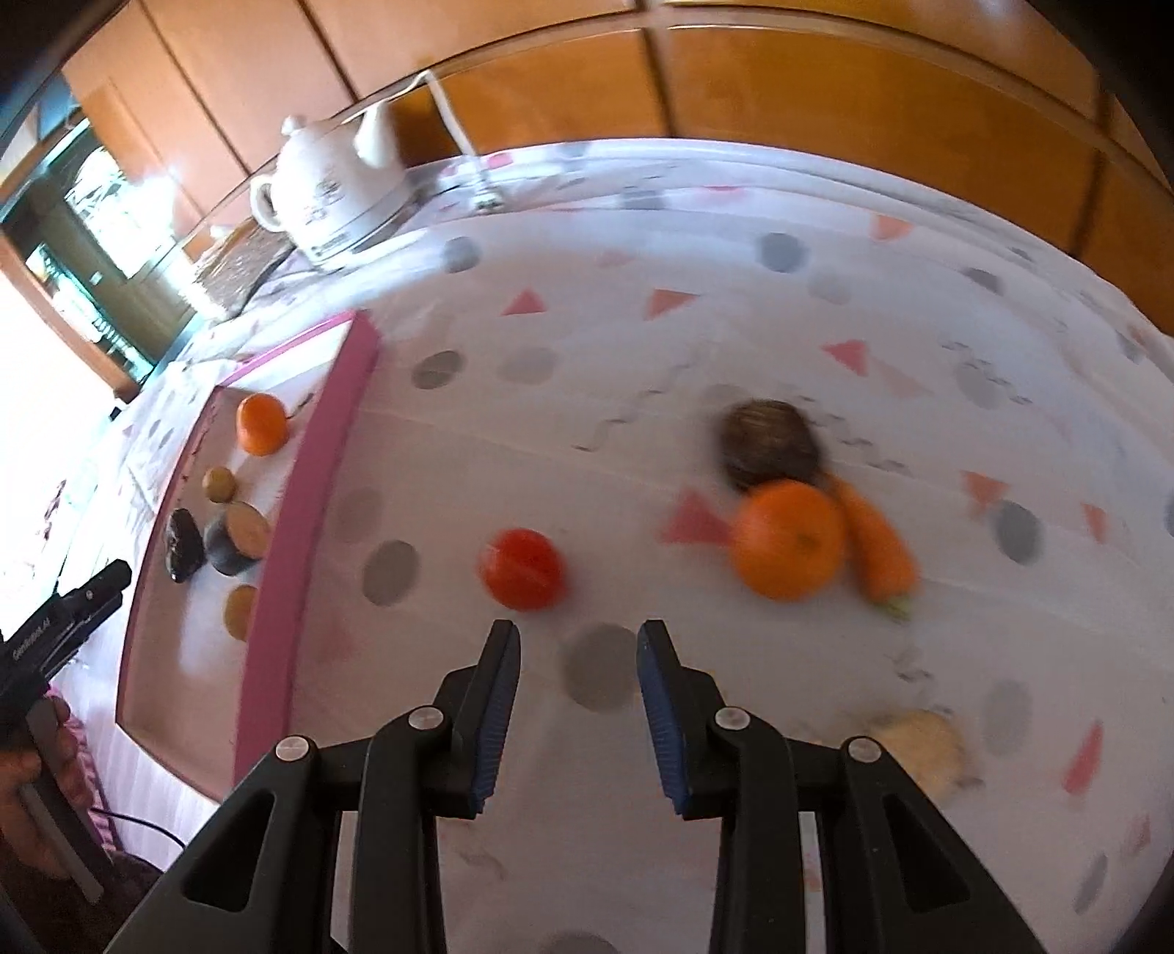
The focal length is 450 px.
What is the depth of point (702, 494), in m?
0.171
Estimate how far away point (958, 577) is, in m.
0.127
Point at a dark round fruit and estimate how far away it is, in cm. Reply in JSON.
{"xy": [768, 442], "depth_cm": 15.2}
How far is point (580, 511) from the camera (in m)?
0.179
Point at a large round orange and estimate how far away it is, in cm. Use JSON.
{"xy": [789, 538], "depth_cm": 12.4}
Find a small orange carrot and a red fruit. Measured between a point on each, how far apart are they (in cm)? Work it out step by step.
Small orange carrot: pixel (886, 571), depth ≈ 12.5 cm
Red fruit: pixel (519, 564), depth ≈ 15.1 cm
Difference across the image ≈ 12.3 cm
Depth difference = 15.1 - 12.5 = 2.6 cm
Total distance = √(difference across the image² + depth difference²) = √(12.3² + 2.6²) = 12.6 cm
